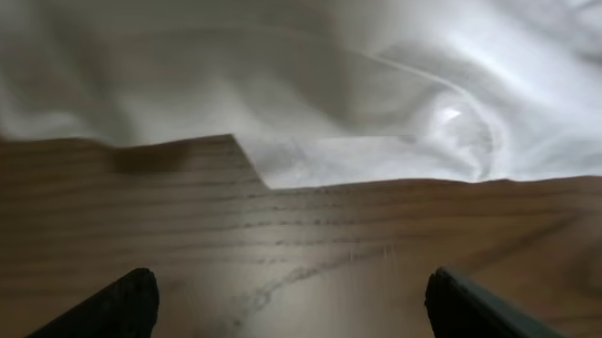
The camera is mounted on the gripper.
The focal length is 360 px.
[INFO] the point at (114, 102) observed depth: 13 centimetres
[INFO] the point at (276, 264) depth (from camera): 17 centimetres
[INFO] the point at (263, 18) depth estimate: 13 centimetres
